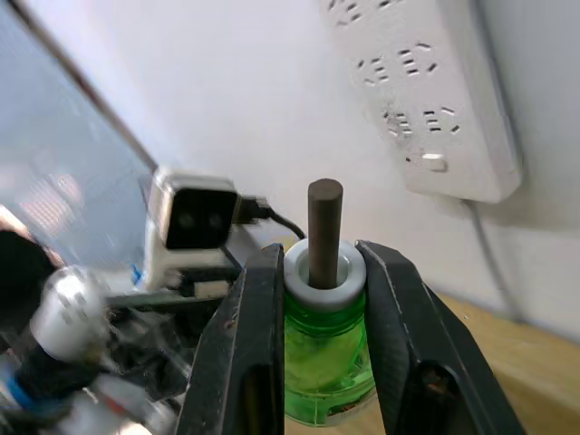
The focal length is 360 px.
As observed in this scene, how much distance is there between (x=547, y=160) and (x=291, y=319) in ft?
0.710

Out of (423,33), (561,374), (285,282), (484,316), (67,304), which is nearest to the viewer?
(285,282)

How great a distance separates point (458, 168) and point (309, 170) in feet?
0.844

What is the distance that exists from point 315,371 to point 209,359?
0.046 metres

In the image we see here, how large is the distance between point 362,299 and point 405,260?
15mm

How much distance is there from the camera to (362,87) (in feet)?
0.832

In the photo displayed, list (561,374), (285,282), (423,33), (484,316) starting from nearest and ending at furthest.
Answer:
(285,282) < (423,33) < (561,374) < (484,316)

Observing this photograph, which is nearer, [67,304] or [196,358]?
[196,358]

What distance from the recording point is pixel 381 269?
0.268ft

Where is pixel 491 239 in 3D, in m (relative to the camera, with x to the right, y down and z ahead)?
(0.174, 0.021, 0.301)

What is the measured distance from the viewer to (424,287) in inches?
2.92

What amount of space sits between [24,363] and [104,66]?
2.580 ft

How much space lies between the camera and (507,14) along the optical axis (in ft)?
0.597

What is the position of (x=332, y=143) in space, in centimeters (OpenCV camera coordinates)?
(4.7, -7.9, 38.9)

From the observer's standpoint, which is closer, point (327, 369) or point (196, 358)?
point (196, 358)

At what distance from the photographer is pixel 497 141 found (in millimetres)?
201

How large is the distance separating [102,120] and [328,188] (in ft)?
4.120

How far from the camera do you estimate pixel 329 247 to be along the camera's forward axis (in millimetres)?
81

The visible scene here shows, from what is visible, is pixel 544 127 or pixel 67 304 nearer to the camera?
pixel 544 127

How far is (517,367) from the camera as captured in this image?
32.3cm

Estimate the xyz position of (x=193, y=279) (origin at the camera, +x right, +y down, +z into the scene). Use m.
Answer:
(-0.055, 0.037, 0.204)

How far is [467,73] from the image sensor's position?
0.612 ft

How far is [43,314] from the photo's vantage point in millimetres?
255
